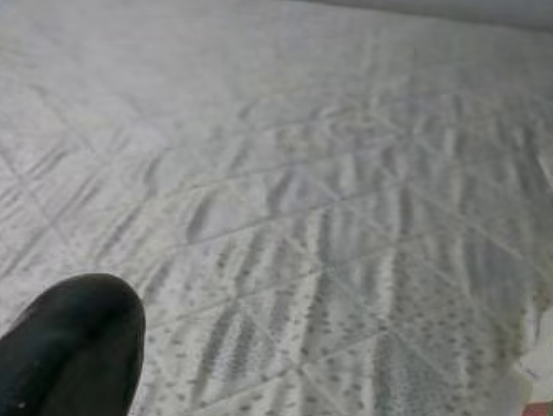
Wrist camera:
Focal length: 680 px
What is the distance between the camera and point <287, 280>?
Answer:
25.2 inches
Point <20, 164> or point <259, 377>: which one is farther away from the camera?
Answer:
point <20, 164>
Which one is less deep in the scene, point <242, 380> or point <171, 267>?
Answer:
point <242, 380>
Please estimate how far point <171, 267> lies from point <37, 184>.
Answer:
8.6 inches
